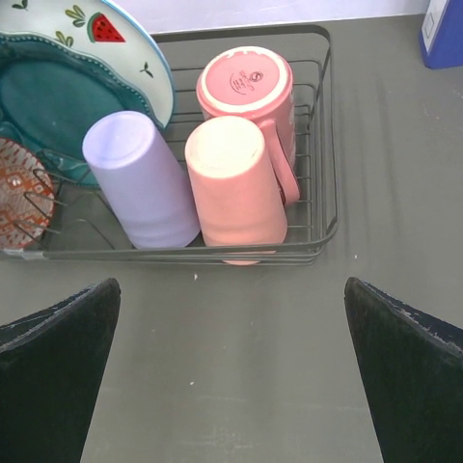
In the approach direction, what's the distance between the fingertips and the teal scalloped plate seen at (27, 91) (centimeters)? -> 25.1 centimetres
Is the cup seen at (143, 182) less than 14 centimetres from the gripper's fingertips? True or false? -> false
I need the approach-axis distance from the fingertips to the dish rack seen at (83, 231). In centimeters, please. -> 21.1 centimetres
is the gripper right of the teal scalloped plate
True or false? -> true
